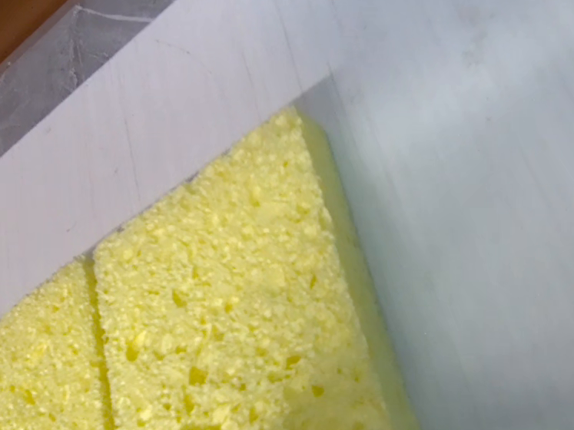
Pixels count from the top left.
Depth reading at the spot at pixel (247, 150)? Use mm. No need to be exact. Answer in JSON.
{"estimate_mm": 137}
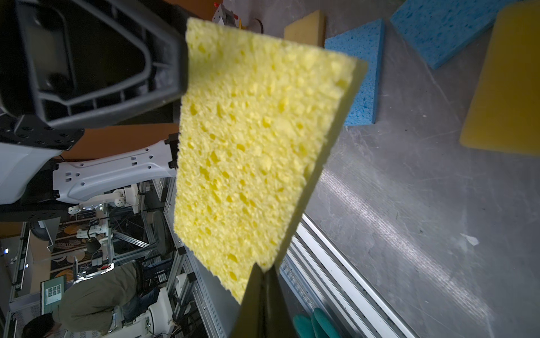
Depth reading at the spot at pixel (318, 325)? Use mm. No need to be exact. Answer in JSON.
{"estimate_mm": 291}
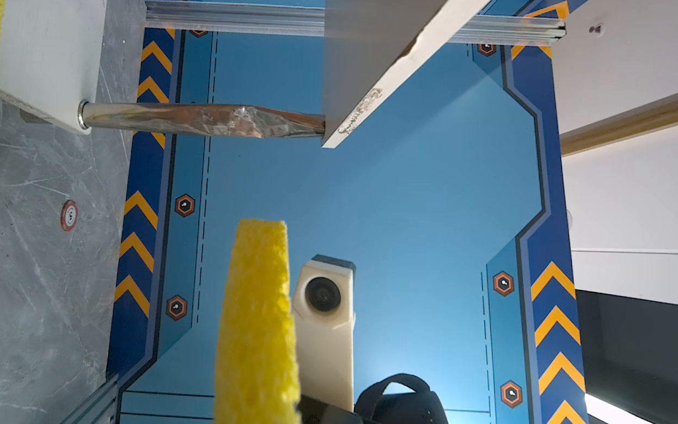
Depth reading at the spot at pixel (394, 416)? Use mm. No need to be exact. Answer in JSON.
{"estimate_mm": 300}
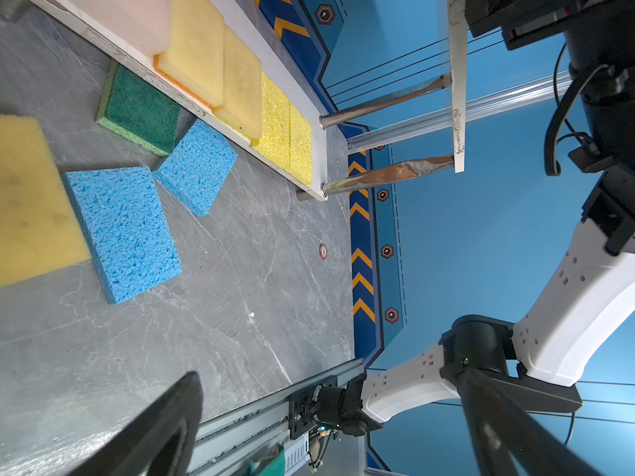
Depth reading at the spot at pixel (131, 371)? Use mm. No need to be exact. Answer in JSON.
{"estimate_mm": 289}
